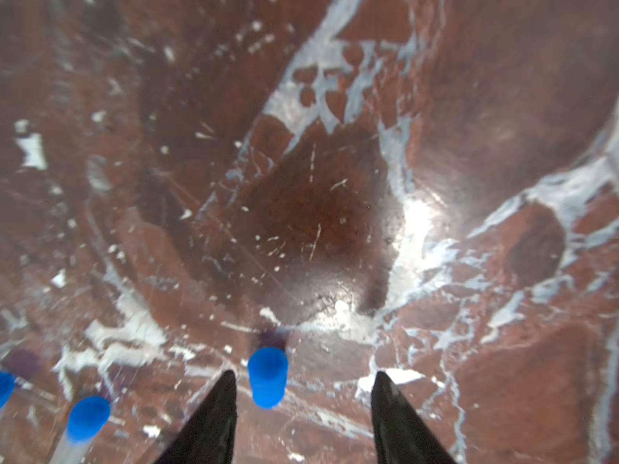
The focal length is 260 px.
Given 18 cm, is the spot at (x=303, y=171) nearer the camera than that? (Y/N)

Y.

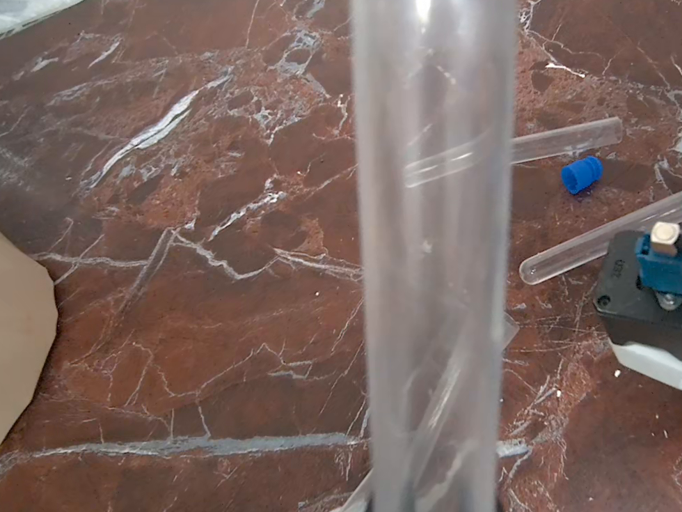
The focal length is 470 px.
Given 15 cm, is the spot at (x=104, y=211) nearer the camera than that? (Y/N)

N.

